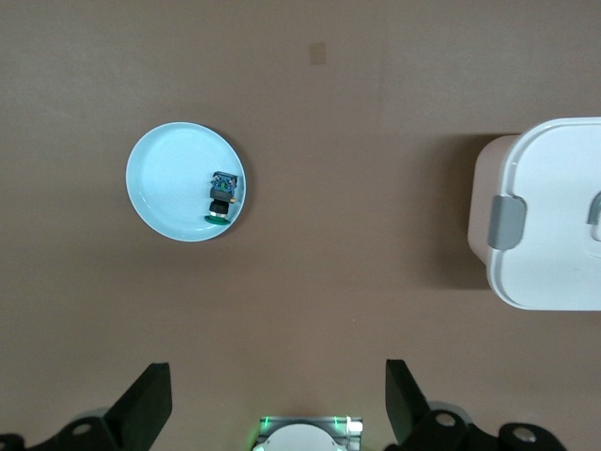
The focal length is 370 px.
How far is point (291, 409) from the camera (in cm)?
69.2
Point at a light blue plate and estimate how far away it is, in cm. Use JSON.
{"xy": [174, 160], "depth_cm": 56.0}
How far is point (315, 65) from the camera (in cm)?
52.1
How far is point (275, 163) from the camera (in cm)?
56.2
